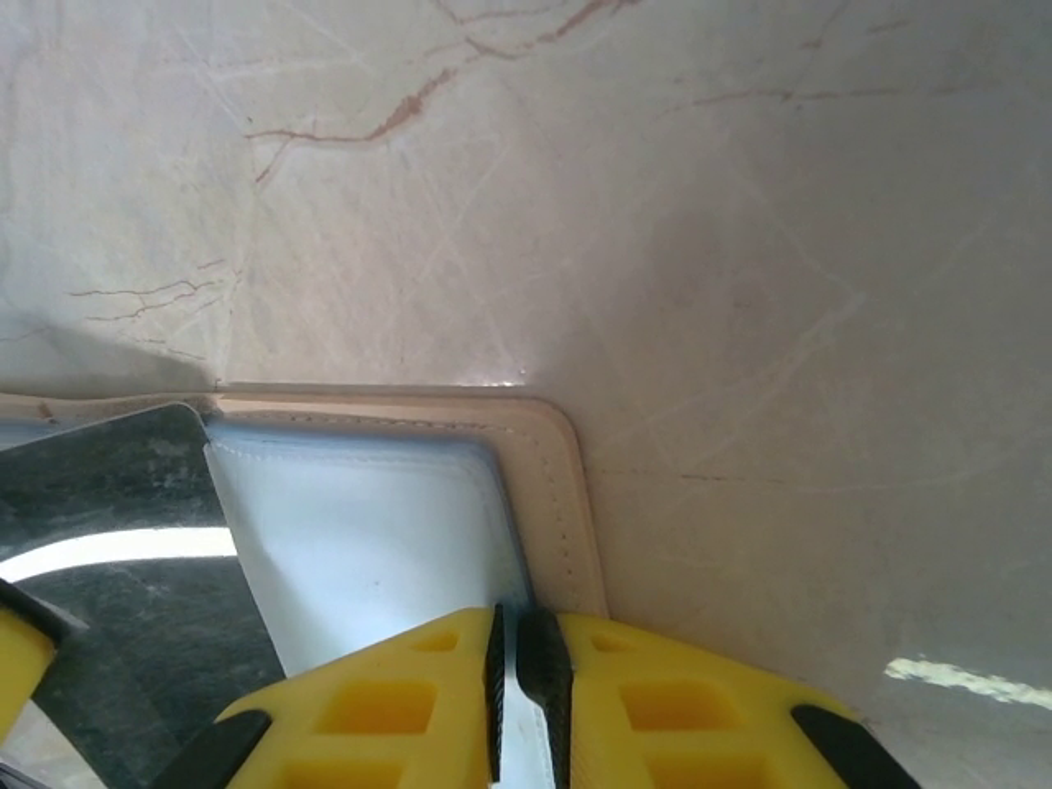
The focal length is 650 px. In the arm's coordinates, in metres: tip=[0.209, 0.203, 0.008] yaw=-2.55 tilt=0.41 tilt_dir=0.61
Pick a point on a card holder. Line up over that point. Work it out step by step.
Card holder: at (559, 477)
Spot straight below the gripper: (528, 640)
Gap right in the image: about 0.004 m
Gap up in the image: about 0.029 m
Image right, in the arm's axes = (cos(yaw), sin(yaw)) = (cos(-2.55), sin(-2.55)) = (-0.830, -0.558)
Image up, in the arm's axes = (-sin(yaw), cos(yaw)) = (0.558, -0.830)
Move = gap right * image right + gap up * image up = 0.004 * (-0.830, -0.558) + 0.029 * (0.558, -0.830) = (0.013, -0.026) m
New position = tip + move = (0.209, 0.203) + (0.013, -0.026) = (0.222, 0.177) m
Length of the move = sqrt(0.013^2 + (-0.026)^2) = 0.029 m
Already lined up (within 0.02 m)? 0.029 >= 0.02, so no
